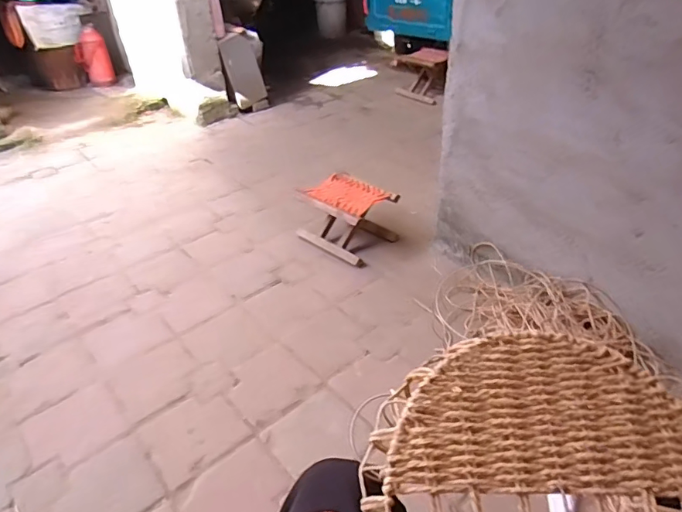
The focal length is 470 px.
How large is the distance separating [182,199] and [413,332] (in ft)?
3.68

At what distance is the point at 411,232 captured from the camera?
5.887 feet

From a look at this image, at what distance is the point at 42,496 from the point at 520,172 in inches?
53.08

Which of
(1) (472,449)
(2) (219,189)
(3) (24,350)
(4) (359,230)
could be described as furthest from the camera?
(2) (219,189)

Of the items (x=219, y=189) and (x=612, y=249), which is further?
(x=219, y=189)

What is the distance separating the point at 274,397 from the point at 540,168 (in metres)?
0.89

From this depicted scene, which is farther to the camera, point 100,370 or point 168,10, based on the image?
point 168,10

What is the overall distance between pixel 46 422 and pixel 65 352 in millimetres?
225

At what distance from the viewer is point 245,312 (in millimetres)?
1390

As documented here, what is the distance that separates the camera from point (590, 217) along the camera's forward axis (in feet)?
3.85

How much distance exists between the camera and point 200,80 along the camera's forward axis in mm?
2620

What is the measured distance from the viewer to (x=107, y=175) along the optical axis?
228.7 centimetres

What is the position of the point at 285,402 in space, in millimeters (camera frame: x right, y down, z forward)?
(-133, 351, 1132)

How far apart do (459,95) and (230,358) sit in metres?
0.94

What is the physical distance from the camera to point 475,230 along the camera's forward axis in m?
1.48

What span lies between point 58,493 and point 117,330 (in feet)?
1.55

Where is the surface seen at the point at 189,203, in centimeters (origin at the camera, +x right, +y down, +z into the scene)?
(-60.4, -20.8, 188.5)

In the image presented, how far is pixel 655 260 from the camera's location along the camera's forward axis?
1101mm

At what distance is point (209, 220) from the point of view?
6.004 feet

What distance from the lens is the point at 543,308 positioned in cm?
130.1

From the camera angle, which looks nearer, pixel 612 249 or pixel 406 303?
pixel 612 249

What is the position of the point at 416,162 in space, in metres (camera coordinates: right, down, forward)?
(0.377, -0.466, 2.360)

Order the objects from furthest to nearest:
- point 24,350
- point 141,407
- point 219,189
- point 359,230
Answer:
point 219,189 → point 359,230 → point 24,350 → point 141,407
